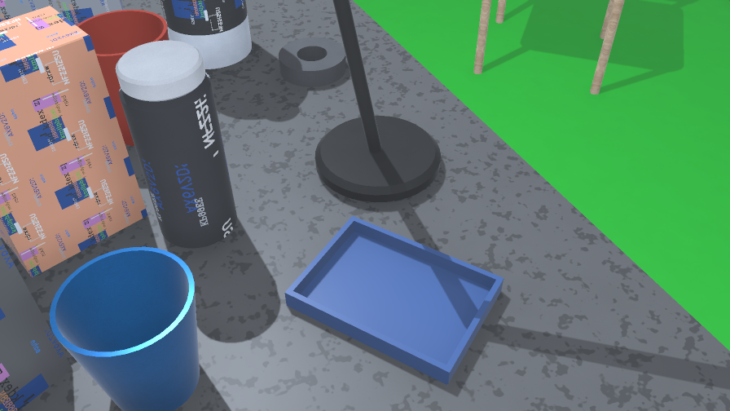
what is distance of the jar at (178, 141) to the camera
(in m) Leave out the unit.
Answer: 0.430
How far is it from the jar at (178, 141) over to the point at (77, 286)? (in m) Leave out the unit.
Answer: 0.112
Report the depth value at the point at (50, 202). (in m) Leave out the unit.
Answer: 0.463
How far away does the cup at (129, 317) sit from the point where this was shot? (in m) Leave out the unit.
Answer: 0.415
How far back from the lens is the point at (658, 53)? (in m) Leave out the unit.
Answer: 2.262
